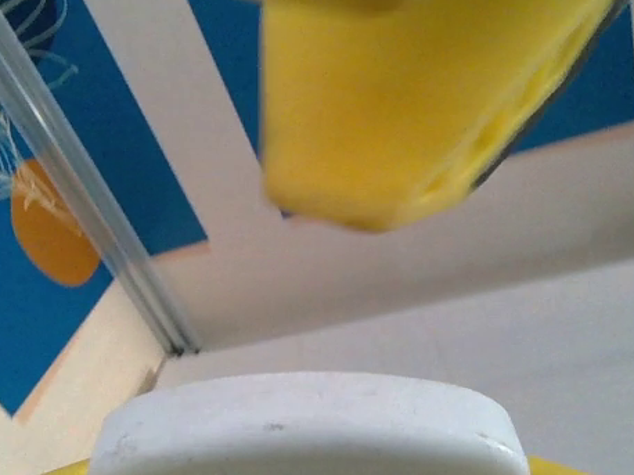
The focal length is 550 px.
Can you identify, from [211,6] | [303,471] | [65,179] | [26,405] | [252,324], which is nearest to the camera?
[303,471]

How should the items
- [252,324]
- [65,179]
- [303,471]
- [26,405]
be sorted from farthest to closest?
1. [252,324]
2. [65,179]
3. [26,405]
4. [303,471]

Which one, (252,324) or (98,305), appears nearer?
(98,305)

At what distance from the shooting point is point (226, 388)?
6.0 cm

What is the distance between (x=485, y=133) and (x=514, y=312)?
22.04 inches

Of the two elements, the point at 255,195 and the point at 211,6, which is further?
the point at 255,195

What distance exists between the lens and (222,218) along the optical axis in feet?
2.380

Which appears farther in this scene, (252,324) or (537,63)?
(252,324)

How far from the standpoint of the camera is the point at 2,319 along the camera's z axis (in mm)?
556

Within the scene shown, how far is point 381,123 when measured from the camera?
0.066m

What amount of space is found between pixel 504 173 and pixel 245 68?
32.2 cm

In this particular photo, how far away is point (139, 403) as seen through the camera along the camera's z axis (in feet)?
0.199

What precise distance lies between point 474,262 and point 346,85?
2.183ft

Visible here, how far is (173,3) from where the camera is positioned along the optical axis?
1.987 feet

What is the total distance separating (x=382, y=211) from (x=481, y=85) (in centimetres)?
2.2

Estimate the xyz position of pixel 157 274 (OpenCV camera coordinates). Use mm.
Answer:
(-231, 55, 778)

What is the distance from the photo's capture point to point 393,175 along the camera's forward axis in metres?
0.063

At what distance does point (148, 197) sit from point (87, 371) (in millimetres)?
237

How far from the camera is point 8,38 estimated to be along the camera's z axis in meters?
0.632

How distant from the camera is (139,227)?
2.457 feet

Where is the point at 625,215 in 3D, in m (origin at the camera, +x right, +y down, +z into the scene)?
(0.361, -0.025, 0.648)

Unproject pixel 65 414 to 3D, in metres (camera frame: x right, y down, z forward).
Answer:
(-0.286, 0.201, 0.597)

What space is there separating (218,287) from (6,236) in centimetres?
28.5
